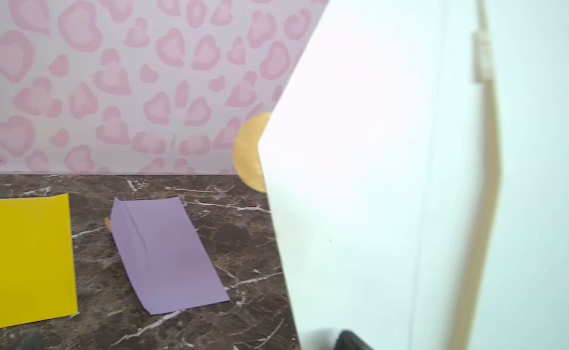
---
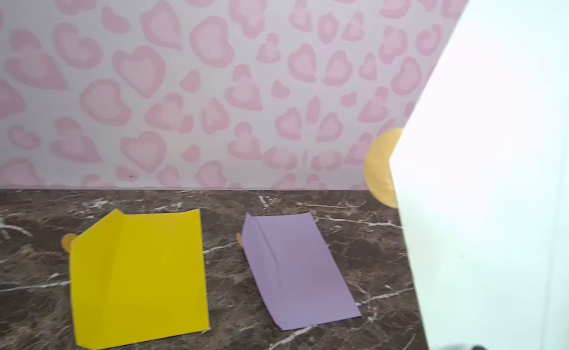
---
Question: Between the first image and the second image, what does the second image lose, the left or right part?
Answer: Right.

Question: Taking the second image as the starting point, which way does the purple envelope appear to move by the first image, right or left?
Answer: Left.

